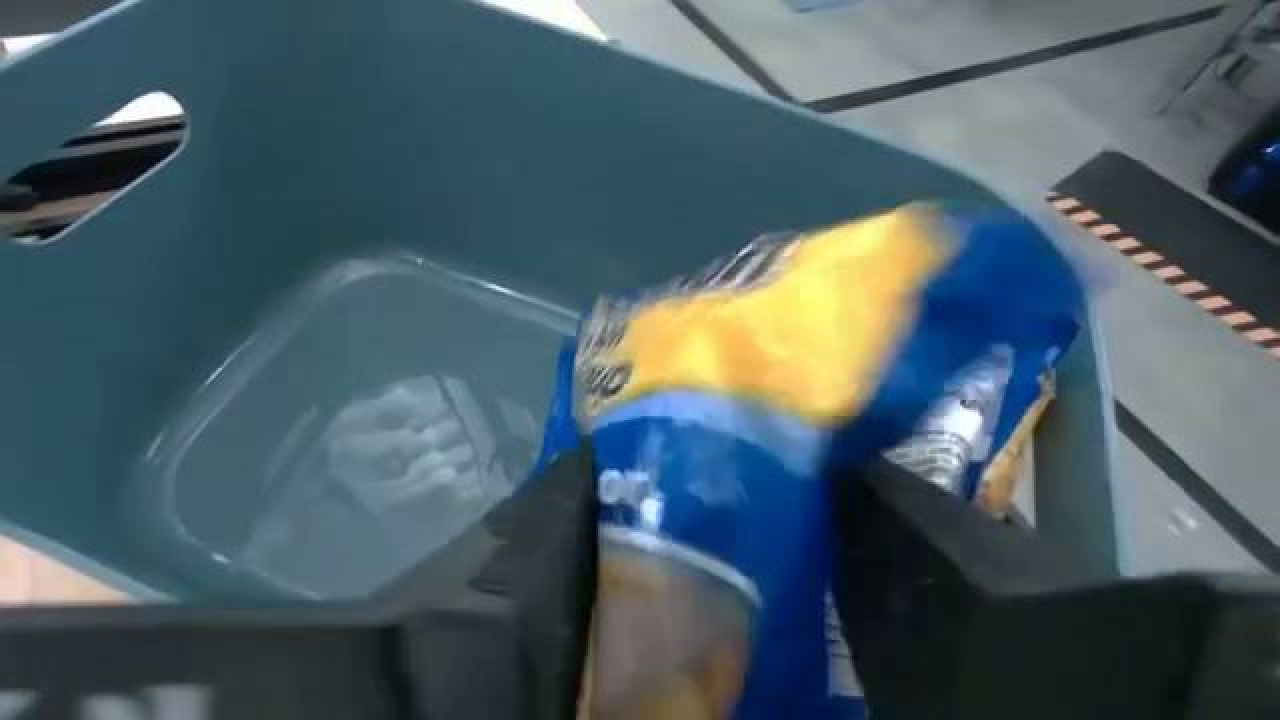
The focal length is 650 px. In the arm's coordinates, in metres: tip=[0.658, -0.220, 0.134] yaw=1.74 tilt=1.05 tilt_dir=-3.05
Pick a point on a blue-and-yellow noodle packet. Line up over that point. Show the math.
Blue-and-yellow noodle packet: pixel (801, 381)
Going straight down, the gripper lands at: (702, 473)
Offset right in the image ≈ 0.007 m
Offset up in the image ≈ -0.002 m
Image right, in the arm's axes = (cos(yaw), sin(yaw)) = (cos(1.74), sin(1.74)) = (-0.168, 0.986)
Image up, in the arm's axes = (-sin(yaw), cos(yaw)) = (-0.986, -0.168)
Move = offset right × image right + offset up × image up = 0.007 × (-0.168, 0.986) + (-0.002) × (-0.986, -0.168) = (0.001, 0.007) m
Goal = tip + move = (0.658, -0.220) + (0.001, 0.007) = (0.659, -0.213) m
Length of the move = √(0.001² + 0.007²) = 0.007 m
Lined up before the move (within 0.02 m)? 0.007 < 0.02, so yes
